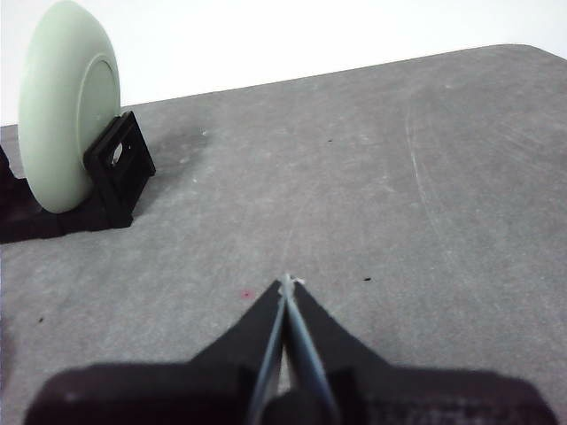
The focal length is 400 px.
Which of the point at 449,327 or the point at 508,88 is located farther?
the point at 508,88

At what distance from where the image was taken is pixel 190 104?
67.9 cm

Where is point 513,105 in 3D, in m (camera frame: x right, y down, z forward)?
(0.271, -0.128, 0.488)

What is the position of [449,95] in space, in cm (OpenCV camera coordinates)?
(21.6, -15.8, 54.5)

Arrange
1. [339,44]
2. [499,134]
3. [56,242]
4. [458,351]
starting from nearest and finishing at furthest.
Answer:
[458,351], [56,242], [499,134], [339,44]

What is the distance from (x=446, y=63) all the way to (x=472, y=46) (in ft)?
0.287

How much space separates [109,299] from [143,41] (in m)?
0.519

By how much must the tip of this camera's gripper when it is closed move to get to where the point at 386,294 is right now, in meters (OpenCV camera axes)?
(0.067, 0.032, 0.143)

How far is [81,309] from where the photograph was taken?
0.309 meters

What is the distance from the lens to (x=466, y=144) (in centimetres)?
42.9

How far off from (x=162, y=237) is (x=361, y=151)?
0.234 metres

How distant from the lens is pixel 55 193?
1.150ft

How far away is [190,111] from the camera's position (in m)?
0.653

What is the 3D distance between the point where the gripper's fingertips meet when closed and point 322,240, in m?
0.203

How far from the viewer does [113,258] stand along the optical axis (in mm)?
355

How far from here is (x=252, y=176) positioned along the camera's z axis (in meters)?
0.444

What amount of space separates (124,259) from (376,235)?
0.719ft

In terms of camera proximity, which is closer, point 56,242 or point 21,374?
point 21,374

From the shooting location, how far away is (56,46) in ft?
1.031

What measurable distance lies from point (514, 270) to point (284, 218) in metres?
0.188

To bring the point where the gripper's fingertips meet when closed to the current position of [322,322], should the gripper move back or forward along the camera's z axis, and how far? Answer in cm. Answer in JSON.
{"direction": "back", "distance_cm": 3.6}

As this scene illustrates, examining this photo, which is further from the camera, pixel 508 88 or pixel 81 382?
pixel 508 88

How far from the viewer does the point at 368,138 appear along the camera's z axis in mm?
478

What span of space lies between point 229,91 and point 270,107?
0.437ft

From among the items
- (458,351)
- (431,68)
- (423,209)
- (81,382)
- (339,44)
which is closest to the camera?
(81,382)

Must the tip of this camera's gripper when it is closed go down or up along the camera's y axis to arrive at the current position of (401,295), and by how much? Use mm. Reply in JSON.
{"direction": "down", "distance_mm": 32}

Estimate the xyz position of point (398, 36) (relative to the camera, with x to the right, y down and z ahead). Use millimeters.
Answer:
(184, -300, 688)
